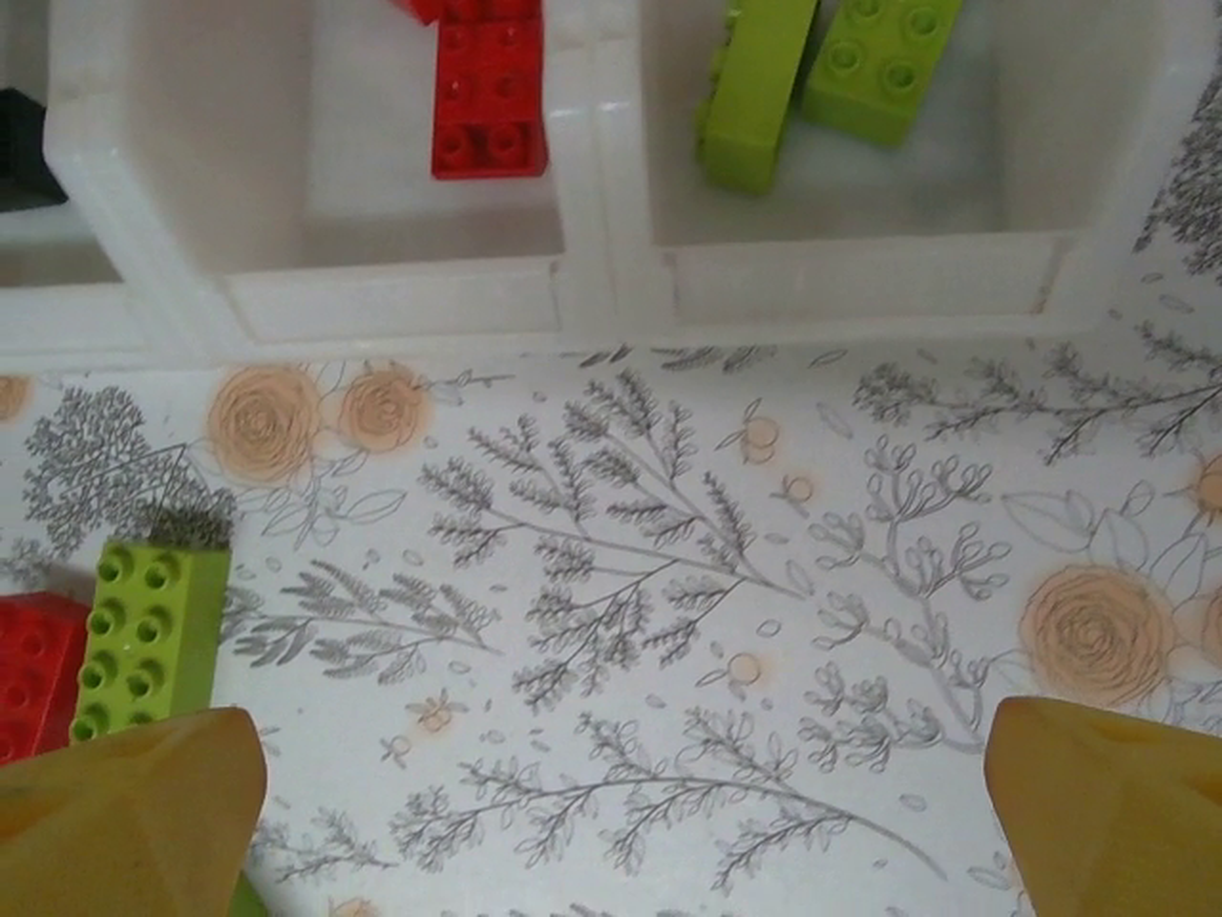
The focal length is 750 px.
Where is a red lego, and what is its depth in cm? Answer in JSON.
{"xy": [33, 671], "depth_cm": 22.8}
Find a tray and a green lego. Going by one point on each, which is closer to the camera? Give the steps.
Tray: at (611, 287), depth ~ 18.6 cm
Green lego: at (149, 640), depth ~ 22.1 cm
Compare the depths: 18.6 < 22.1
Closer to the camera: tray
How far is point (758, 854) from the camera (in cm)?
21.3
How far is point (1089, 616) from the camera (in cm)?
20.6
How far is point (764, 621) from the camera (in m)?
0.219
